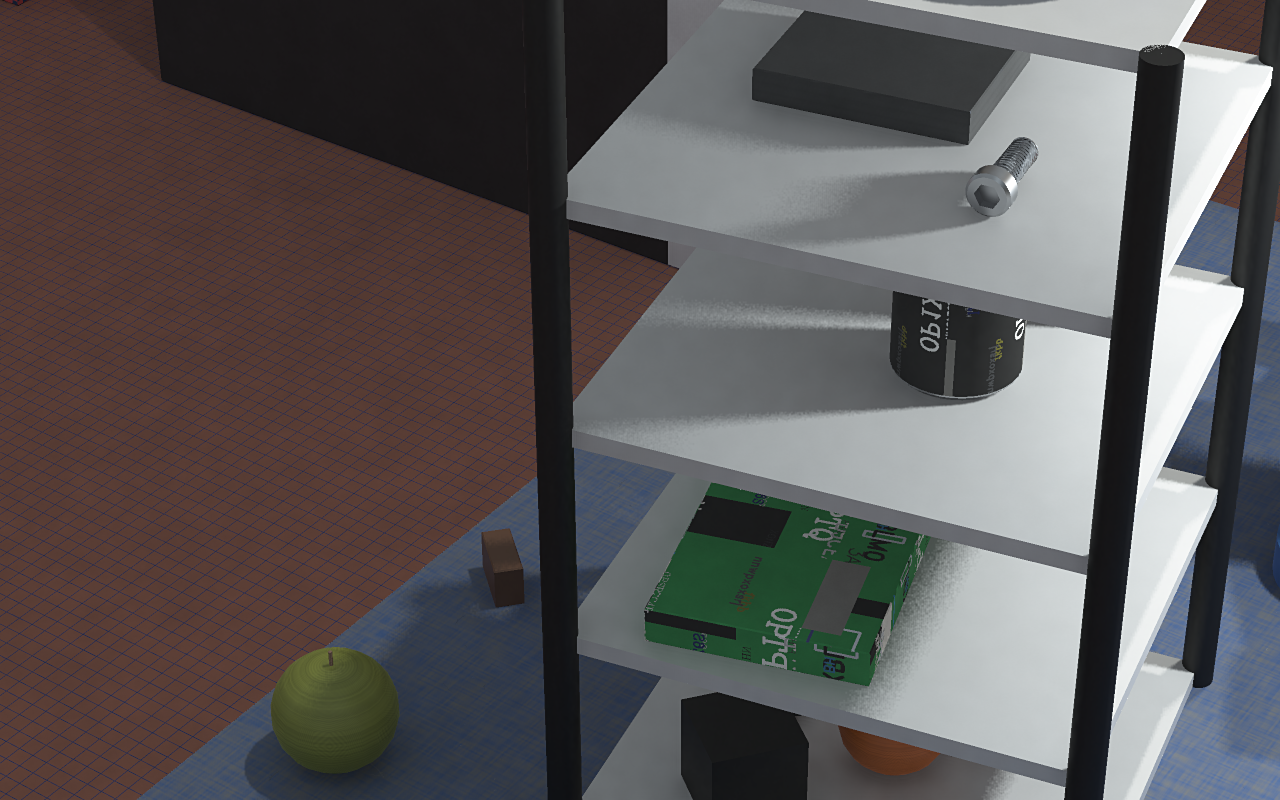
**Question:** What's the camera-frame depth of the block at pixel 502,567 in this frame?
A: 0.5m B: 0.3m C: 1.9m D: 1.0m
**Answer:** C

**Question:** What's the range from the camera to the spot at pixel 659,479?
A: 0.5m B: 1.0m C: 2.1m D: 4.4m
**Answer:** C

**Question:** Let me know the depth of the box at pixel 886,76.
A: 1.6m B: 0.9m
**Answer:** A

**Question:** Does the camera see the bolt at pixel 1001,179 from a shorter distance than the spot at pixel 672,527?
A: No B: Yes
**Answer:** B

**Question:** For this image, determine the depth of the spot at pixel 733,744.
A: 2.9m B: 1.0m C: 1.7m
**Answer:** C

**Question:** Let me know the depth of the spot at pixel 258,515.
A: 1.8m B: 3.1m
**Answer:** B

